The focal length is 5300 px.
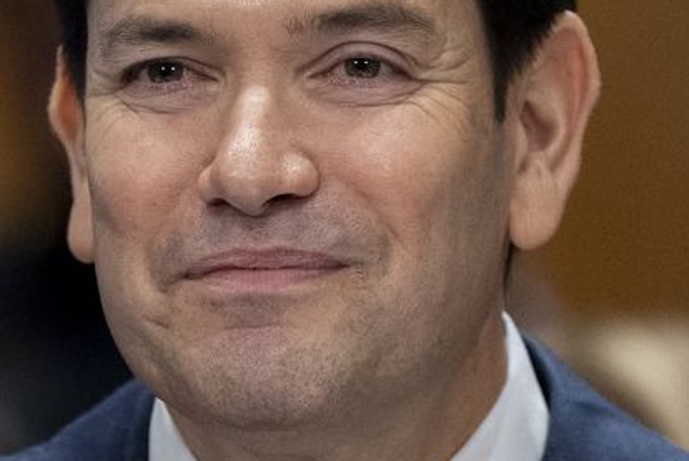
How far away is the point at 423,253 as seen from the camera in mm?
5567

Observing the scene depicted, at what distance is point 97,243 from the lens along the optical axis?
18.7ft

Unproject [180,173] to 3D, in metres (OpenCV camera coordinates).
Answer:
(-0.17, -0.06, 5.53)

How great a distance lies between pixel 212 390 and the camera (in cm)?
547

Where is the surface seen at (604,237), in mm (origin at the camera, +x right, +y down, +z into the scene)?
(650, 17, 13245)

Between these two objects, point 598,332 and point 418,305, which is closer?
point 418,305

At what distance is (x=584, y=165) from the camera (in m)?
13.0

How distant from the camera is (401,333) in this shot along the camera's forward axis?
5544 millimetres

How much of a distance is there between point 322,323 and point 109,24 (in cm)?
46

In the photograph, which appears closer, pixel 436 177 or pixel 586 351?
pixel 436 177

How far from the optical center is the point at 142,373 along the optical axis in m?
5.61

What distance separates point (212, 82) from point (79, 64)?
0.56 meters

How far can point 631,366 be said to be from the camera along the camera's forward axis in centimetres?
817

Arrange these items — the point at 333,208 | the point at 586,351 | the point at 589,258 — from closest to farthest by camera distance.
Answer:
the point at 333,208
the point at 586,351
the point at 589,258

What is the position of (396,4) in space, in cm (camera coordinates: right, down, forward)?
(6, -24, 559)

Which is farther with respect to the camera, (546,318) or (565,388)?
(546,318)

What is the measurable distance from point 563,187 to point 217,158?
817mm

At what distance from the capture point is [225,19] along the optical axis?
216 inches

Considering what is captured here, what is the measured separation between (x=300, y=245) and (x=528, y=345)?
3.49 feet

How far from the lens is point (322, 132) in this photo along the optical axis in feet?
18.0

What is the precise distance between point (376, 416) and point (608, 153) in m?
7.50

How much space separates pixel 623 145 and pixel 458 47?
748cm

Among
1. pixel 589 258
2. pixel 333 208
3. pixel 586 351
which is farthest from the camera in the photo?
pixel 589 258
